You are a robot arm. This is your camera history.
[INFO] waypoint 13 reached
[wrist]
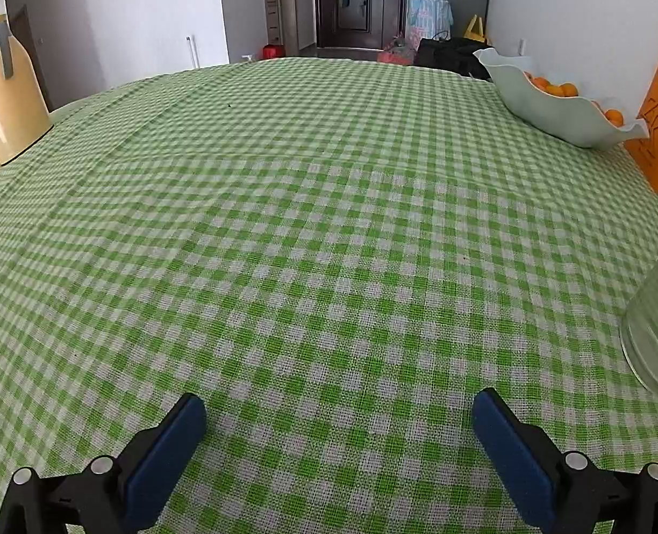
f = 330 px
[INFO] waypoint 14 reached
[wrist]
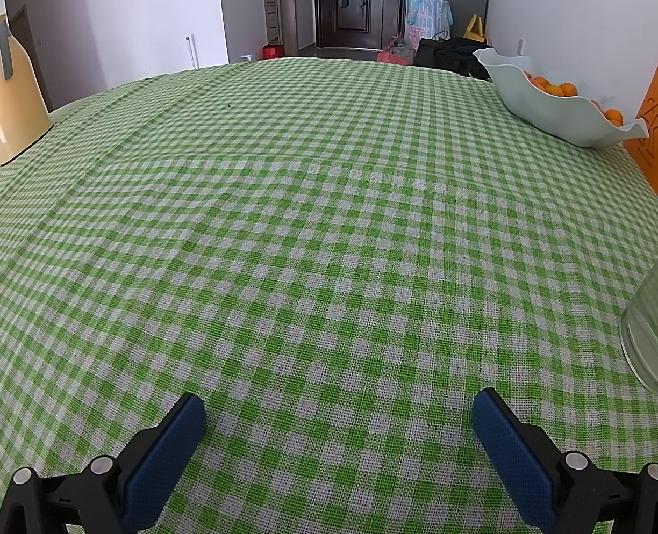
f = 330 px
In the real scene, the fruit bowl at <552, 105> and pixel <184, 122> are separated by 36.3 centimeters, point to point.
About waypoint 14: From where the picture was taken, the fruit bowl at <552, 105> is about 23.0 centimeters away.
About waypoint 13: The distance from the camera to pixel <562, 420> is 9.4 centimeters.
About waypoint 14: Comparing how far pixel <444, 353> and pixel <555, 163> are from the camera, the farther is pixel <555, 163>.
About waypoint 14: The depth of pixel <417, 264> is 15.8 centimeters.
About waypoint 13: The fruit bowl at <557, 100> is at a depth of 20.8 centimeters.
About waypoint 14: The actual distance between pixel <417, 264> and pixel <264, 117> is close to 21.8 centimeters.
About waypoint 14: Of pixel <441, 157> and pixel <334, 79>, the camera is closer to pixel <441, 157>.
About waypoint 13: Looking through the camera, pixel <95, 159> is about 25.9 centimeters away.
